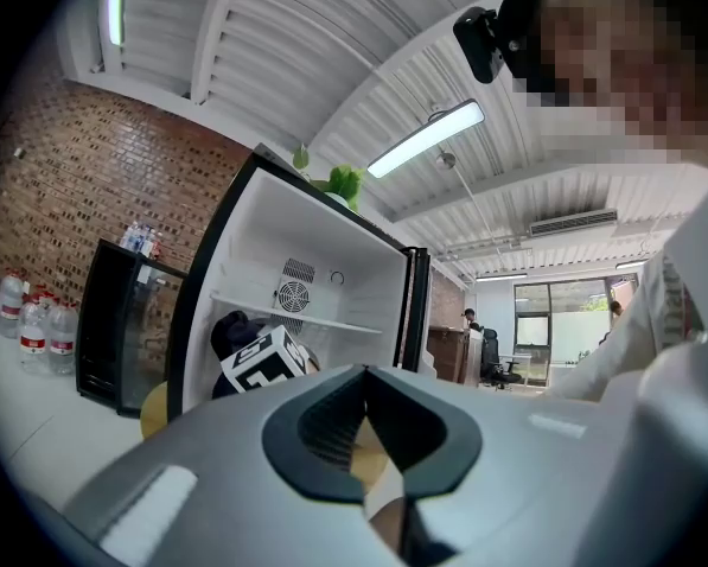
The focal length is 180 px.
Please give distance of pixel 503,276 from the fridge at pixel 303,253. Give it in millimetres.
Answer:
4585
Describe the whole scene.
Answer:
A wide-angle view shows a room with a white ridged ceiling, long lights and a brick wall. An open fridge with a white interior holds a dark item and a white block with black markings, and large bottles stand on the floor to the left beside a smaller dark cabinet. People, an office chair and large windows are visible on the right, with the gripper in the foreground.
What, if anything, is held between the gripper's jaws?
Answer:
Nothing
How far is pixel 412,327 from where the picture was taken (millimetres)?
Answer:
383
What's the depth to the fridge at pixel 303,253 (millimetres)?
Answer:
481
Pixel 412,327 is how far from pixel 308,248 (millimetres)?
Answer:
328
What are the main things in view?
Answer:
Open fridge, smaller dark cabinet, large bottles, plant, office chair, people, ceiling lights
